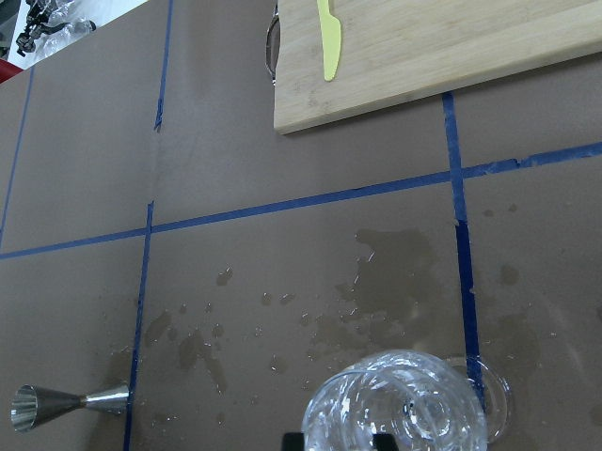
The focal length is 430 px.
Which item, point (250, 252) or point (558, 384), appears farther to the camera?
point (250, 252)

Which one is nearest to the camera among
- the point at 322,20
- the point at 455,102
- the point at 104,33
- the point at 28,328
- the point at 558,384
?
the point at 558,384

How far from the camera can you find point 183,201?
562mm

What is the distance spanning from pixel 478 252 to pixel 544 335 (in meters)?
0.079

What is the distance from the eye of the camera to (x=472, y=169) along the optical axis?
1.249 ft

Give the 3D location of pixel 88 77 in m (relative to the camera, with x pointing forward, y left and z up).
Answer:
(0.761, 0.373, 0.257)

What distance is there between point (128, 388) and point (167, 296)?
12.3 cm

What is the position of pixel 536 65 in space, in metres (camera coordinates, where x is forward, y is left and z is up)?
(0.365, -0.197, 0.134)

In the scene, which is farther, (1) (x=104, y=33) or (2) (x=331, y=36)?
(1) (x=104, y=33)

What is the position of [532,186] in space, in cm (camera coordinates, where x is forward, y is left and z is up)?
(35.2, -18.7, 3.1)

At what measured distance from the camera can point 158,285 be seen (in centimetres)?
55.0

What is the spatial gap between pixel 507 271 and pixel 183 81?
493 millimetres

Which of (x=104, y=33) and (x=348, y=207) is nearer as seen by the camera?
(x=348, y=207)

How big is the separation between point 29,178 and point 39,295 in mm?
236

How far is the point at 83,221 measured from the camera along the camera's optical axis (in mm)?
669

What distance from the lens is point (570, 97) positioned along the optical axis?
353 mm

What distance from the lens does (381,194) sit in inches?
16.54

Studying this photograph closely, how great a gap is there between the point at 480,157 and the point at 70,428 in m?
0.602

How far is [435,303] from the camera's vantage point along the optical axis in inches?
14.62

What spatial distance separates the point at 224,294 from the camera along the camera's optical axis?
0.492 meters

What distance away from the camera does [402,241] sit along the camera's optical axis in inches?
15.70

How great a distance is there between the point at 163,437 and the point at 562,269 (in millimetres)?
440

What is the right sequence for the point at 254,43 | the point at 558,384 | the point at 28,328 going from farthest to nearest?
1. the point at 28,328
2. the point at 254,43
3. the point at 558,384
